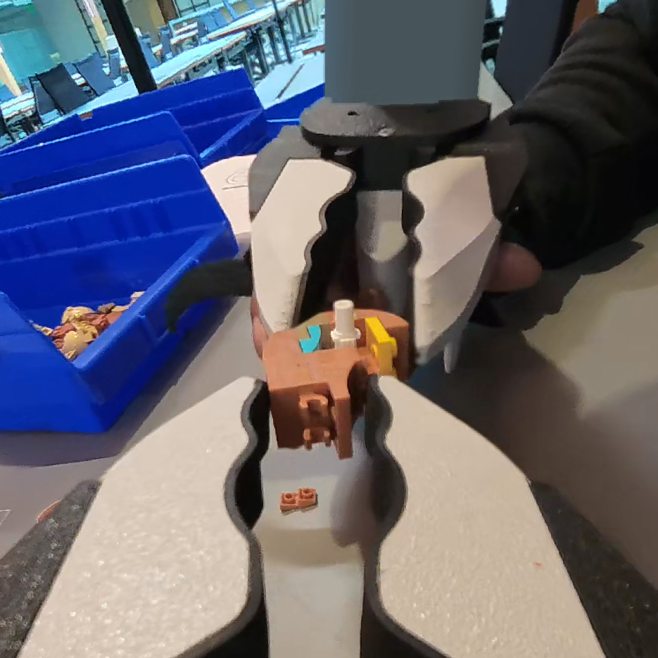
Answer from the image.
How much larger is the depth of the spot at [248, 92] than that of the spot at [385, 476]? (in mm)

Roughly 706 millimetres

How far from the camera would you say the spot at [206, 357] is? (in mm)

Roughly 390 millimetres

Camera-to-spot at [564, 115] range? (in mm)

Roughly 352 millimetres

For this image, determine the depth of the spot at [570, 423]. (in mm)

Roughly 248 millimetres

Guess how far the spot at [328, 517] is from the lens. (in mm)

Roughly 235 millimetres

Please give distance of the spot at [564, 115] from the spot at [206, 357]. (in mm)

Roughly 260 millimetres

